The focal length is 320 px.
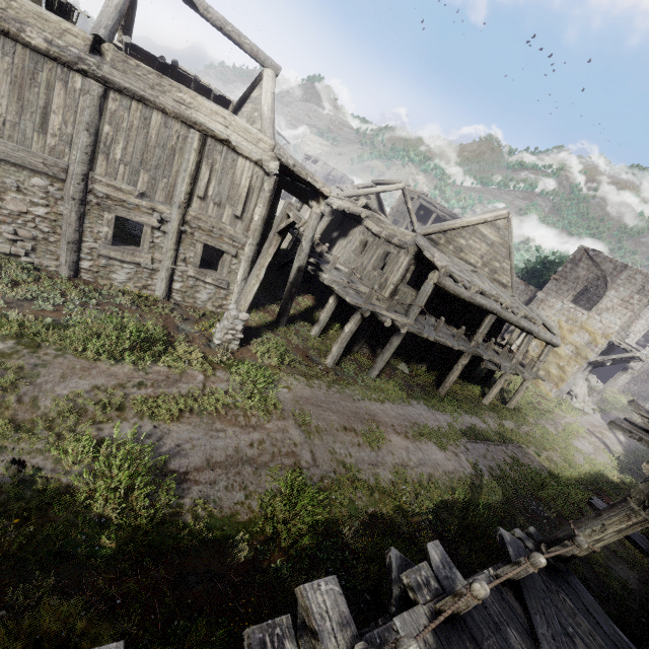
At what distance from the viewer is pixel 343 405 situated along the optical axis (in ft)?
34.7

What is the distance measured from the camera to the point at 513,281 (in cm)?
1820

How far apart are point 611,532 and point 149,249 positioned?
1241 cm

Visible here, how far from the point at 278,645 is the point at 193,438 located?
4166 millimetres

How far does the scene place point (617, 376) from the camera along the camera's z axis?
95.5 ft

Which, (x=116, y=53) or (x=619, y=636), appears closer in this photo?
(x=619, y=636)

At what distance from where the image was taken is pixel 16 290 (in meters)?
7.52

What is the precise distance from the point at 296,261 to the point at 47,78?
787 cm

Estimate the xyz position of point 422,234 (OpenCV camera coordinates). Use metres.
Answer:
(4.38, -4.02, 14.53)

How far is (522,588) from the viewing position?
4.93m

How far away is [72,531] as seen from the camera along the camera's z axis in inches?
171

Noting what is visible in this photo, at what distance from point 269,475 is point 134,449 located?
8.86ft

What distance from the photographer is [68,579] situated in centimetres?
411

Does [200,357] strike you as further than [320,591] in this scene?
Yes

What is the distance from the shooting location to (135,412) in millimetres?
6453

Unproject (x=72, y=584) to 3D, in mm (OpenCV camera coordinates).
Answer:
(-3200, 3303, 4121)

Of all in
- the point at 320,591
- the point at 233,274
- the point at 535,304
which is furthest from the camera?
the point at 535,304

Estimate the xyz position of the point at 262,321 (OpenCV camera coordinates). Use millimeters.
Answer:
(-2494, -101, 12977)

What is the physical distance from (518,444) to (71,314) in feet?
60.2

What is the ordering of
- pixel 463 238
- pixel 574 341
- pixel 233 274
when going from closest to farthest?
pixel 233 274 → pixel 463 238 → pixel 574 341

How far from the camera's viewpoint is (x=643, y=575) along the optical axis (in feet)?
36.5

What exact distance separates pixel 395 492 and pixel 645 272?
89.9 feet
